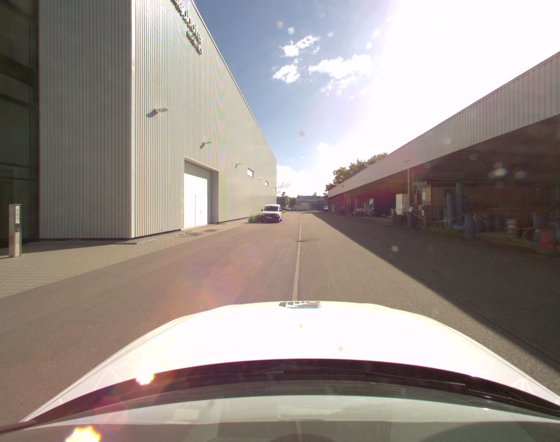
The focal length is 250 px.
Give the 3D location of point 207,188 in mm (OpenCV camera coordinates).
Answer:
(-5777, -2647, 20697)

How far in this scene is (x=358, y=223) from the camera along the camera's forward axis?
21.3 meters

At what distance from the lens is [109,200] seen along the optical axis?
10.8 m

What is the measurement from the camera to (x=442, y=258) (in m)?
6.67

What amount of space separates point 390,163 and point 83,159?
19.5 metres

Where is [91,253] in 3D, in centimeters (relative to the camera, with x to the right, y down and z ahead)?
(-581, 98, 836)

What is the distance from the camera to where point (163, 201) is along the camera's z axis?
517 inches

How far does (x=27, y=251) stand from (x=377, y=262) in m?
10.9

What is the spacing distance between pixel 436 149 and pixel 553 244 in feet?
23.2

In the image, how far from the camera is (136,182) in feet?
36.3

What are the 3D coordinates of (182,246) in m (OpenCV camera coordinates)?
(-3.64, 0.93, 9.92)

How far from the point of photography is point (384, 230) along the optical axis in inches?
569

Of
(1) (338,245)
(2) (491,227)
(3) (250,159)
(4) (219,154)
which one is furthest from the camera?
(3) (250,159)

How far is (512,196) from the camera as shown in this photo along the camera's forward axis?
17.0 m

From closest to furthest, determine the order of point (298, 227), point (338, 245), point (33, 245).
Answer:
point (338, 245), point (33, 245), point (298, 227)

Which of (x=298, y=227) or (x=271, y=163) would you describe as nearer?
(x=298, y=227)

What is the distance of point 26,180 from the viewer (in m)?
10.9

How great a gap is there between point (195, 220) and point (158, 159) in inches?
259

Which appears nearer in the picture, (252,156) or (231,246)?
(231,246)

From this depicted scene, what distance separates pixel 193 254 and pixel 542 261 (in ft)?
30.8

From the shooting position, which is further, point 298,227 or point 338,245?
point 298,227

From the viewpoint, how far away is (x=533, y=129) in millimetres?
12038

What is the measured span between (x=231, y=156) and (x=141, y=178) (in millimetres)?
14487
